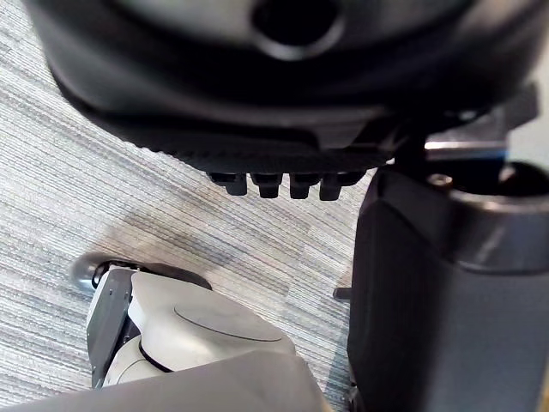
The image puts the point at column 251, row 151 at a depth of 64mm.
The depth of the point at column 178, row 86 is 46mm.
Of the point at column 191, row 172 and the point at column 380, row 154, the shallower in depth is the point at column 380, row 154.
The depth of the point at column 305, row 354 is 453mm.
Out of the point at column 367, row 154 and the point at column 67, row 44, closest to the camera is the point at column 67, row 44.
